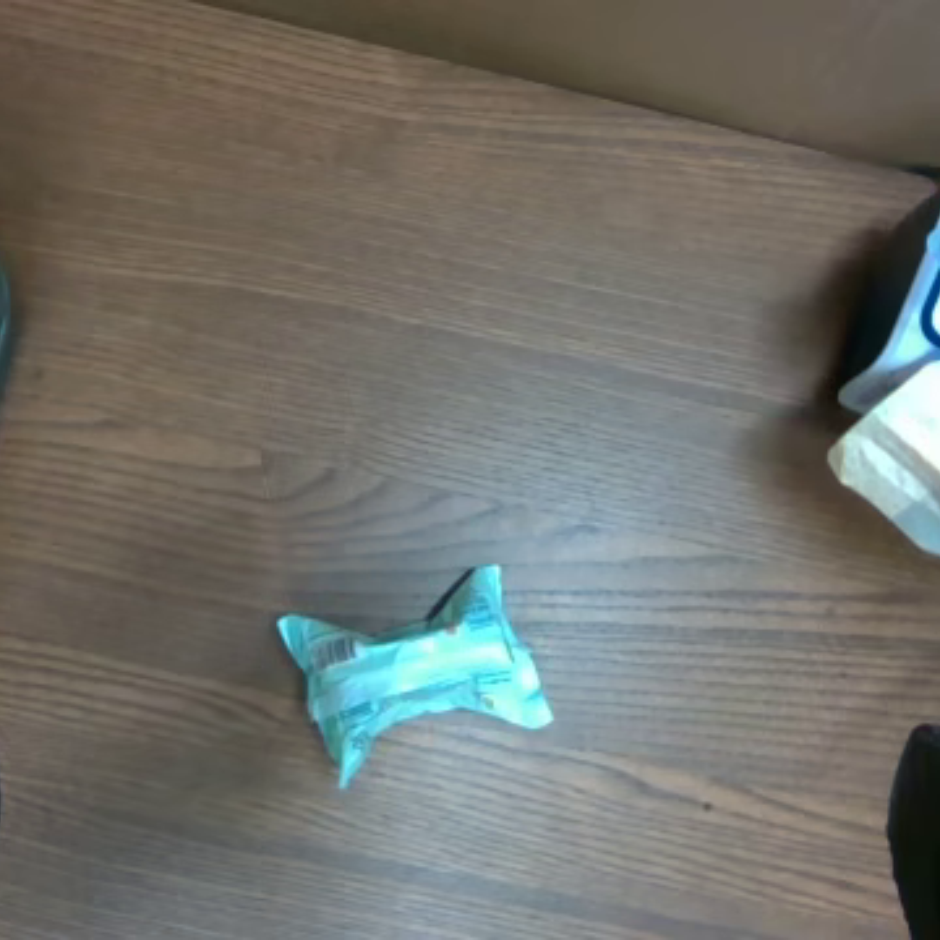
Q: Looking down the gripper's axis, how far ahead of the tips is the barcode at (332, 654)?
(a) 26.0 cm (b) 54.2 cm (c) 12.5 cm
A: (a) 26.0 cm
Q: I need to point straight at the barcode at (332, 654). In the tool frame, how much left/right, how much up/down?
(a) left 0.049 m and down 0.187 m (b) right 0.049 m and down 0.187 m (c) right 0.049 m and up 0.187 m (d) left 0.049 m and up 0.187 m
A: (a) left 0.049 m and down 0.187 m
